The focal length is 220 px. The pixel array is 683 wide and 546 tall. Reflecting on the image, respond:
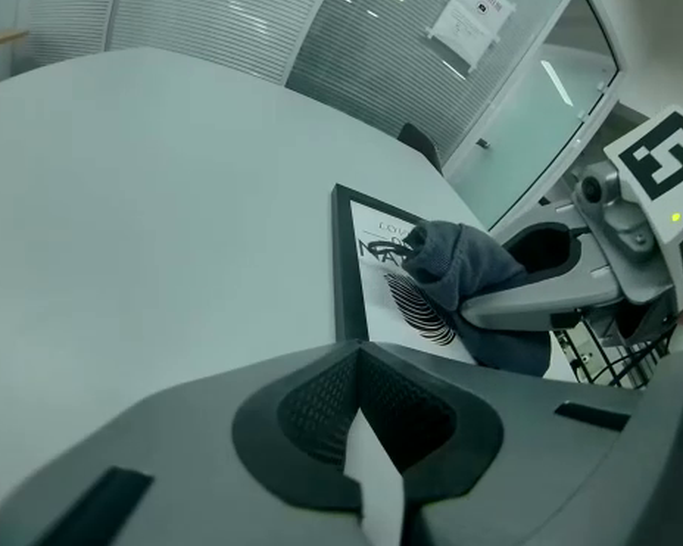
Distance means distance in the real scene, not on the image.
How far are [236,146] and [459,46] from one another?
1.364 metres

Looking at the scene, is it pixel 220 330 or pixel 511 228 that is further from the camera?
pixel 511 228

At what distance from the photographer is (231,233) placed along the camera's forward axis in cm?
14.2

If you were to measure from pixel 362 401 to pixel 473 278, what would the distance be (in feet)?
0.306

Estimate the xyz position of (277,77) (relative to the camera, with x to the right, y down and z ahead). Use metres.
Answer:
(-0.333, -0.936, 0.819)

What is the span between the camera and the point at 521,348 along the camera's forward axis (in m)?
0.126

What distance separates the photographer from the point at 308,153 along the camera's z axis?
26.8 centimetres

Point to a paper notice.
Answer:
[474, 16]

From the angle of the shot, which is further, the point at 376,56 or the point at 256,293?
the point at 376,56

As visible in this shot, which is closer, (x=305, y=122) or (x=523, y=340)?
(x=523, y=340)

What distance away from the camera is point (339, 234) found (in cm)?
18.1

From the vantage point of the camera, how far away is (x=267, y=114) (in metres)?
0.302

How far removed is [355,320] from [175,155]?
0.207m

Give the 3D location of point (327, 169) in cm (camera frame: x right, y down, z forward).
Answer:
(-1.9, -12.9, 26.0)

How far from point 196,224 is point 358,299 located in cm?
11.9

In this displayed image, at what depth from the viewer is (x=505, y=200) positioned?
1756mm

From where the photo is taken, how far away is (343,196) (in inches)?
8.71

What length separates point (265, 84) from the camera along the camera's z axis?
438 millimetres
